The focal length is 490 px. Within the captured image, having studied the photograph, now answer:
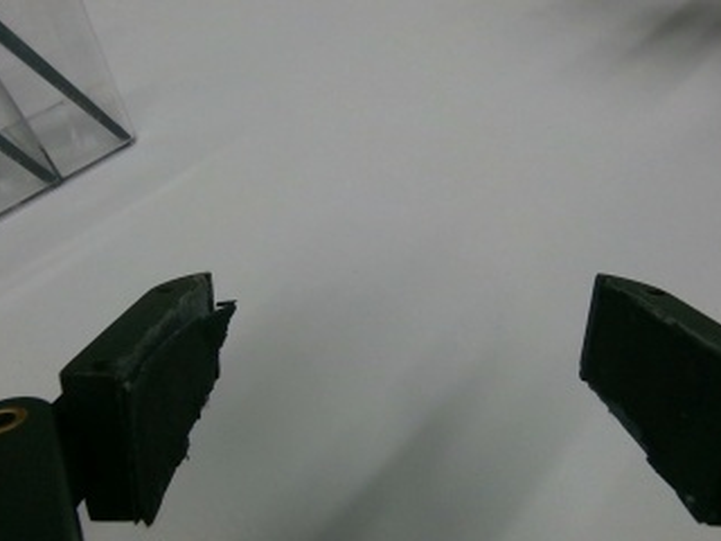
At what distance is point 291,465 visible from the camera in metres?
0.159

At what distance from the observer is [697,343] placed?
0.072 meters

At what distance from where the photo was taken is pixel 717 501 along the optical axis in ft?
0.227

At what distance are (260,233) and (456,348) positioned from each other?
0.098 metres

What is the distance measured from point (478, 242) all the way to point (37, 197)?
0.671 ft

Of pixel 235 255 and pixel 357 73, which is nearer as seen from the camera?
pixel 235 255

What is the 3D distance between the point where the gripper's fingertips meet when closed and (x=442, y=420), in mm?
76

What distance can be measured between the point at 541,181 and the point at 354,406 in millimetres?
148

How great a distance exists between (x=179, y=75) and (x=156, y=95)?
0.022 metres

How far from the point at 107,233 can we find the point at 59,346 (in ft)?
0.181

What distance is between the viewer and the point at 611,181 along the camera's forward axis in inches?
9.61

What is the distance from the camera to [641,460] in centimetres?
16.4

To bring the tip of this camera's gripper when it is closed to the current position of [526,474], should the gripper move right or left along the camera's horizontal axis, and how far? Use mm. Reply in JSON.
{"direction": "right", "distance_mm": 45}

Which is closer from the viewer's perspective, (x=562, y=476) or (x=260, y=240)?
(x=562, y=476)

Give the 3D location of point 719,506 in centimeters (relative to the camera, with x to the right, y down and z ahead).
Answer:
(5.1, 3.4, 6.9)

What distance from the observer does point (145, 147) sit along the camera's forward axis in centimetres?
24.6

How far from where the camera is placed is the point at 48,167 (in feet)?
0.722

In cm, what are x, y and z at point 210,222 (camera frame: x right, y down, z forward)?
(-6.7, -2.2, 21.8)

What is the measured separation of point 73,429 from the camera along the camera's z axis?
65 millimetres

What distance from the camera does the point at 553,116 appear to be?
0.273m

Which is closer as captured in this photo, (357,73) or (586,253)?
(586,253)

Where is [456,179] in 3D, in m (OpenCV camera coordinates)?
(0.047, -0.045, 0.240)

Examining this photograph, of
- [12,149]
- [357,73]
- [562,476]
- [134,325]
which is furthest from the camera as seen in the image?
[357,73]

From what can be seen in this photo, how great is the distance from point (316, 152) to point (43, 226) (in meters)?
0.130

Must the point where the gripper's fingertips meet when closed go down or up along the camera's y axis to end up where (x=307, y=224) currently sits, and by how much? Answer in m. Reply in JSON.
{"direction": "up", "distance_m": 0.027}

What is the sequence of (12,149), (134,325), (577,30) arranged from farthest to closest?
(577,30) → (12,149) → (134,325)

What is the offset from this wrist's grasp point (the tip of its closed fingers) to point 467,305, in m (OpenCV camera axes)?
(0.034, 0.008, 0.085)
